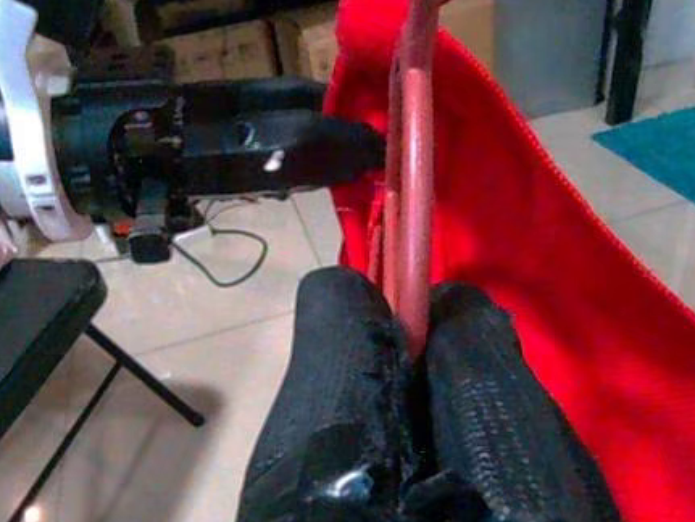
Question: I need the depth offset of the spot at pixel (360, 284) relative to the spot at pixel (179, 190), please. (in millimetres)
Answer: -128 mm.

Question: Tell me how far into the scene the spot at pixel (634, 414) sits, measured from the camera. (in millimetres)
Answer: 110 mm.

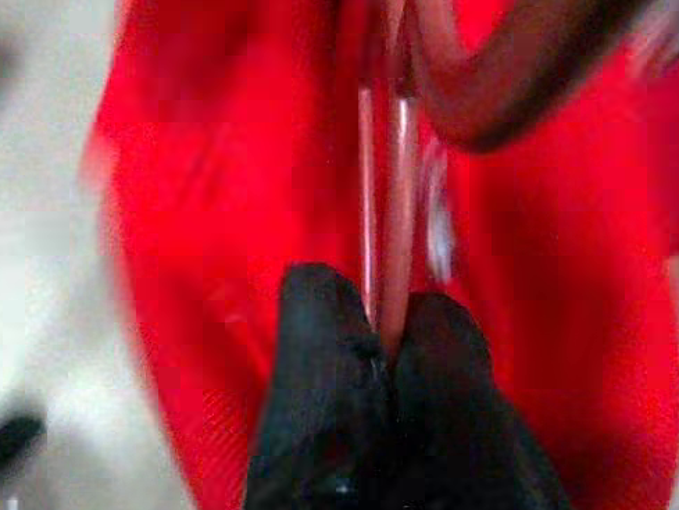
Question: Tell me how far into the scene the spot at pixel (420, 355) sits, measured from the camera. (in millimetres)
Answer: 72 mm.

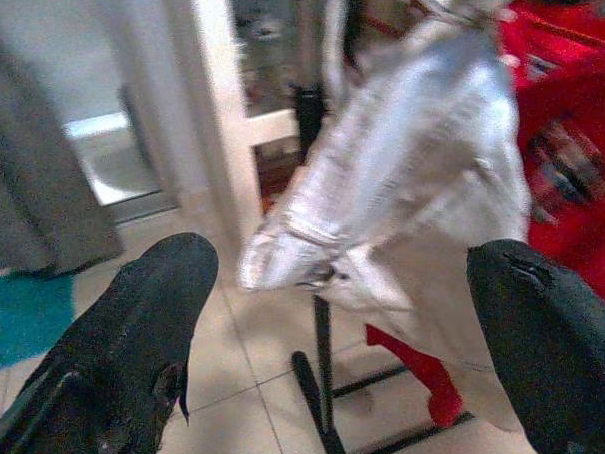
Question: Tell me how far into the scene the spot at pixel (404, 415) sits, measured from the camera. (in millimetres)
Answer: 833 mm.

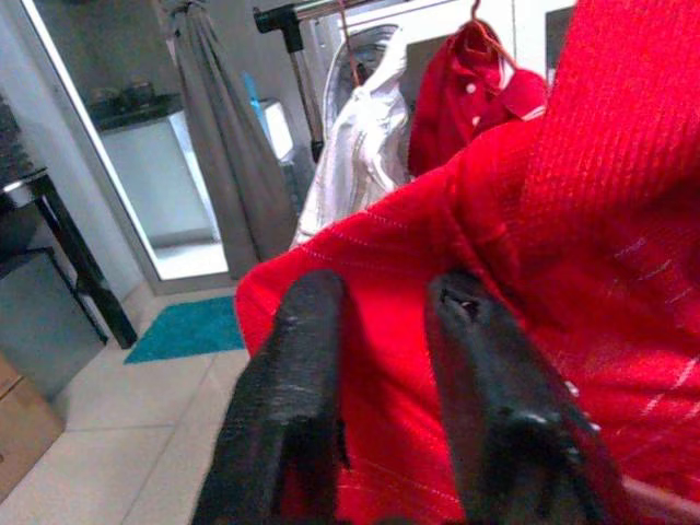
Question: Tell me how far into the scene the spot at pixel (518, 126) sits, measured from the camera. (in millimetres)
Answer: 77 mm.

